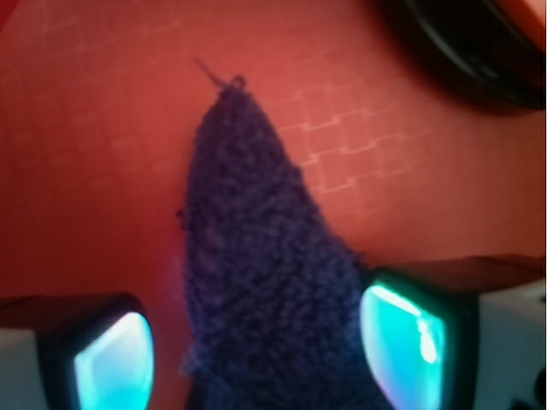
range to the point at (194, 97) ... 68 millimetres
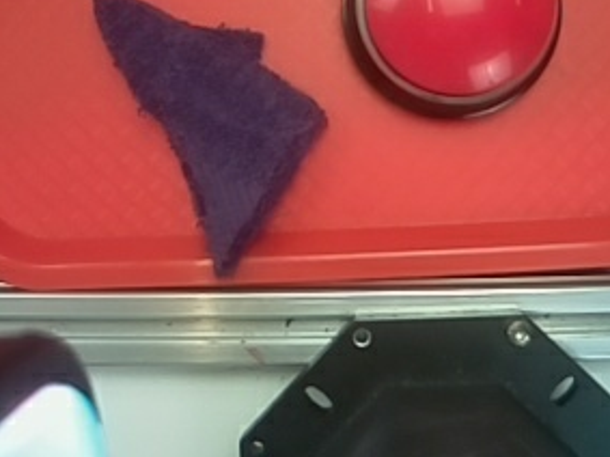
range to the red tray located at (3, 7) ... 297 millimetres
